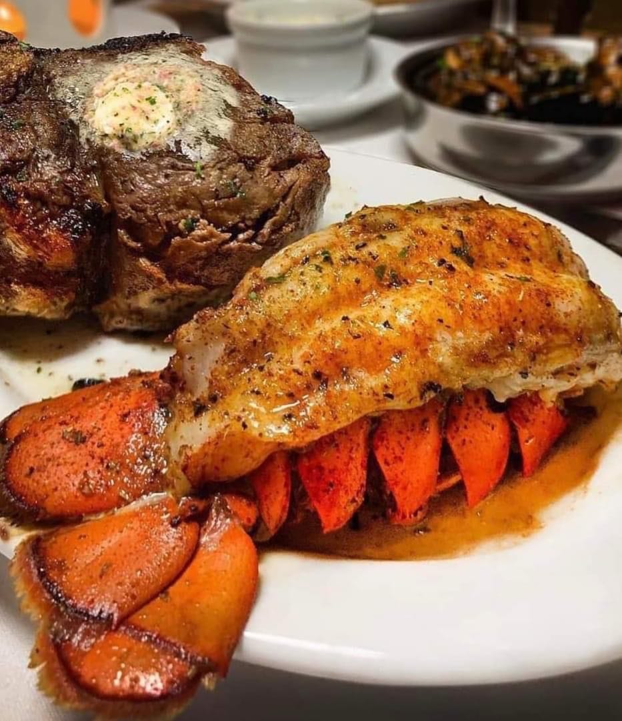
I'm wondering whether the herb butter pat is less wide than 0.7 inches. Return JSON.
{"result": false}
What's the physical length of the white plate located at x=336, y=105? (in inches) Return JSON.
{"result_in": 5.0}
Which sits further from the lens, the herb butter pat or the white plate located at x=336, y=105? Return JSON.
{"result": "white plate"}
